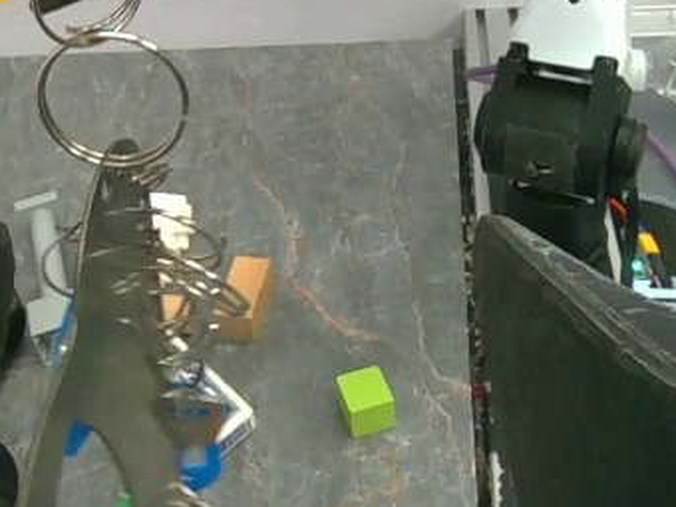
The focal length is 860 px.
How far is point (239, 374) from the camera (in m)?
0.520
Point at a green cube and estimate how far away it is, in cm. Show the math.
Position in the image: (368, 398)
Edges: (357, 370), (376, 432)
Size in pixels = sqrt((376 - 357)**2 + (432 - 370)**2) = 65 px
Real size ~ 3.5 cm
Depth = focal length * real size / size in pixels = 860 * 3.5 / 65 = 46.3 cm
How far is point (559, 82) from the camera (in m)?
0.463
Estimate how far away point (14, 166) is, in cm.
71.9
